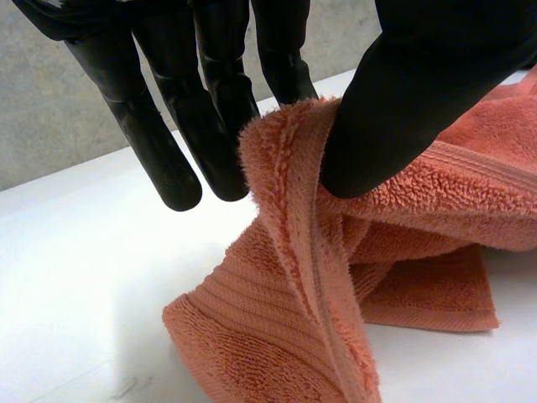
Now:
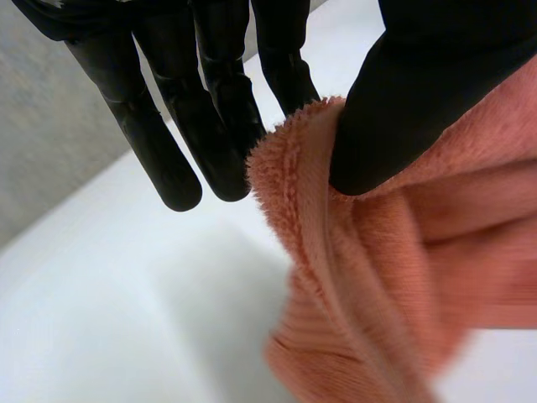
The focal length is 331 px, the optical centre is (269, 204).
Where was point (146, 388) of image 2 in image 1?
[30, 333]
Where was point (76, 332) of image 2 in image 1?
[2, 274]
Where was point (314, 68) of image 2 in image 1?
hidden
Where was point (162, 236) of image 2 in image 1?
[120, 213]
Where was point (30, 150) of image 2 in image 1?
[45, 117]
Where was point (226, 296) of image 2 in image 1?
[145, 272]
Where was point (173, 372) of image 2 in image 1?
[61, 324]
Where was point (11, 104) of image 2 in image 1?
[43, 73]
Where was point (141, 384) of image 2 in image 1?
[27, 329]
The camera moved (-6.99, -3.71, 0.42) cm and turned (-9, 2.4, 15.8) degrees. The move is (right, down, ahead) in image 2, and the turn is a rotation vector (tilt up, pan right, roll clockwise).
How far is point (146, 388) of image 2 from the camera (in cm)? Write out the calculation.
Same point in image 1: (30, 333)
Lens distortion: small
Without the rotation = (30, 333) rotated by (9, -2.4, -15.8) degrees = (60, 338)
Parallax in x = 60 - 146 = -86 px
Pixels from centre = 60 - 269 = -209 px
Depth = (focal length · move right - pixels from centre · move ahead) / parallax = (331 · (-6.99) - (-209) · 0.42) / (-86) = (-2313.69 - (-87.78)) / (-86) = -2225.91 / (-86) = 25.9 cm
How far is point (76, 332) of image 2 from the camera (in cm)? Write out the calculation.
Same point in image 1: (2, 274)
Lens distortion: small
Without the rotation = (2, 274) rotated by (9, -2.4, -15.8) degrees = (12, 294)
Parallax in x = 12 - 76 = -64 px
Pixels from centre = 12 - 269 = -257 px
Depth = (focal length · move right - pixels from centre · move ahead) / parallax = (331 · (-6.99) - (-257) · 0.42) / (-64) = (-2313.69 - (-107.94)) / (-64) = -2205.75 / (-64) = 34.5 cm
